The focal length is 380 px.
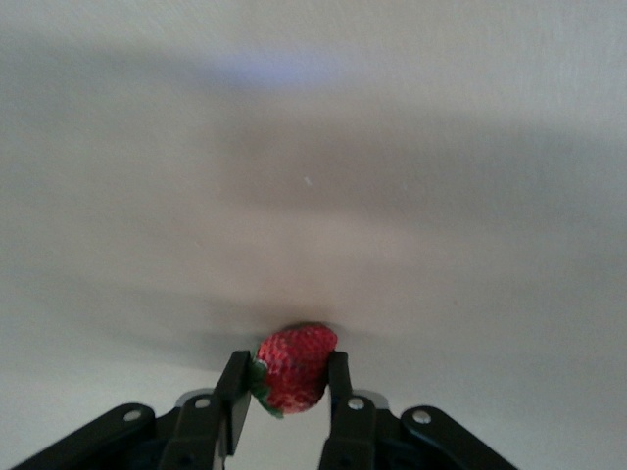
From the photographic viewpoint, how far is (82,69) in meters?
0.122

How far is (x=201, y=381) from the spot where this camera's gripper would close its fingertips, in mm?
46

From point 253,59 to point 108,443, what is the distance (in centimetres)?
11.8

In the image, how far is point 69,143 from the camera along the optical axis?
0.434ft

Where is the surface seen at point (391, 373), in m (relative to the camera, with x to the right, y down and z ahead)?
(0.035, 0.063, 0.174)

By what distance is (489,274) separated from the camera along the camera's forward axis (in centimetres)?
15.2

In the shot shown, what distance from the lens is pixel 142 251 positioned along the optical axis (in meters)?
0.149

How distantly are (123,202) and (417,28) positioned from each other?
4.65 inches

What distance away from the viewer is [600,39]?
118 millimetres

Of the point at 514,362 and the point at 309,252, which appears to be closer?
the point at 309,252

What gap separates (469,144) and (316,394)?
0.109 m

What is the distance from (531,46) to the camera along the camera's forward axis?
119 millimetres

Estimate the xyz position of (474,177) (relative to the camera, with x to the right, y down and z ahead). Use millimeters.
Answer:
(57, -21, 136)

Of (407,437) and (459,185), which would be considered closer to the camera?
(407,437)

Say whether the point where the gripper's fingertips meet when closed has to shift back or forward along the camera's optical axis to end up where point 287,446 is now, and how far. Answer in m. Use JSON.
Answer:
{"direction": "forward", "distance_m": 0.031}

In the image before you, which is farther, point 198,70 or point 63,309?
point 63,309

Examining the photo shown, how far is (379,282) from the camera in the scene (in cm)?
15.4

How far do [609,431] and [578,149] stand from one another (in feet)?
0.492

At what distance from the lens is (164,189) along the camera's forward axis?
13.9 centimetres

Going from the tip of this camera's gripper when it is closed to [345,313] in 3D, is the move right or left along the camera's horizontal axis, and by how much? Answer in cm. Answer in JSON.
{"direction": "right", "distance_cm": 2.3}

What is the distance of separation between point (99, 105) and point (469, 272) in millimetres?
149

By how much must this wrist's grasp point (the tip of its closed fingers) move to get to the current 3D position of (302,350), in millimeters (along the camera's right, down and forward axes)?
(5, -16, -17)

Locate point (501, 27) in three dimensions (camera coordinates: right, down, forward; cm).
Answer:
(5.7, -6.5, 11.6)

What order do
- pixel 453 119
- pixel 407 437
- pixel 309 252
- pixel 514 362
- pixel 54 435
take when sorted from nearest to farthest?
pixel 407 437 < pixel 453 119 < pixel 309 252 < pixel 514 362 < pixel 54 435

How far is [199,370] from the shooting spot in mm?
174

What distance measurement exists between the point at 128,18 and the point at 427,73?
0.095 meters

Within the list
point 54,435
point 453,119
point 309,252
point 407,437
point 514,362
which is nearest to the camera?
point 407,437
